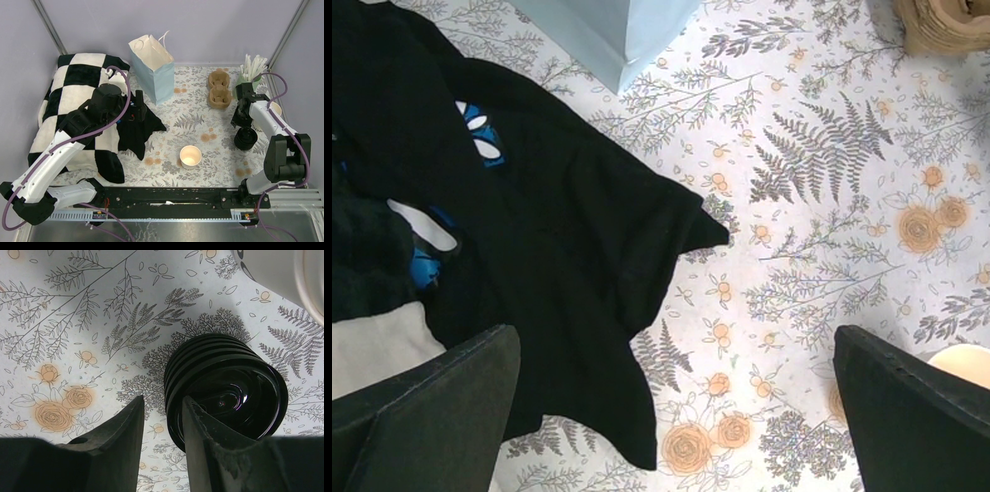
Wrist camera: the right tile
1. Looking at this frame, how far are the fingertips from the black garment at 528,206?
About 27.2 cm
